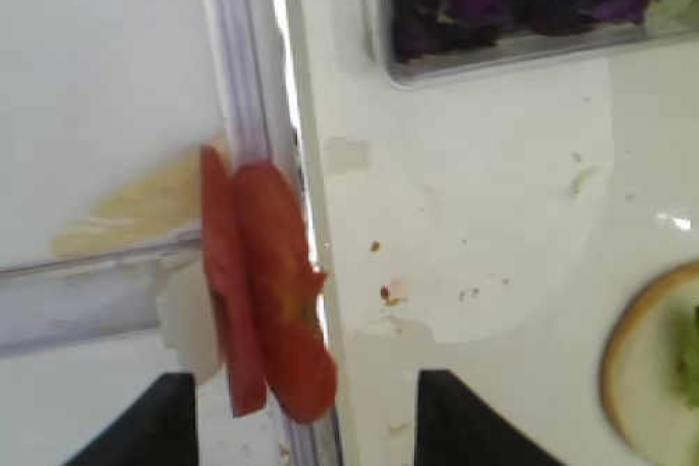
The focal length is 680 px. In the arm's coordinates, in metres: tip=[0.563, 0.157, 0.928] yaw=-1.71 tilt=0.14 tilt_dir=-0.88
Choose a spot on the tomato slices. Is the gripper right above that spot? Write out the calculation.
Tomato slices: at (267, 293)
Going straight down, the gripper lands at: (272, 269)
Gap right in the image ≈ -0.002 m
Gap up in the image ≈ -0.009 m
Image right, in the arm's axes = (cos(yaw), sin(yaw)) = (cos(-1.71), sin(-1.71)) = (-0.139, -0.990)
Image up, in the arm's axes = (-sin(yaw), cos(yaw)) = (0.990, -0.139)
Move = gap right · image right + gap up · image up = -0.002 · (-0.139, -0.990) + (-0.009) · (0.990, -0.139) = (-0.009, 0.003) m
Target = tip + move = (0.563, 0.157) + (-0.009, 0.003) = (0.554, 0.160) m
Distance to move = √((-0.009)² + 0.003²) = 0.009 m
Lined up (within 0.02 m)? 0.009 < 0.02, so yes
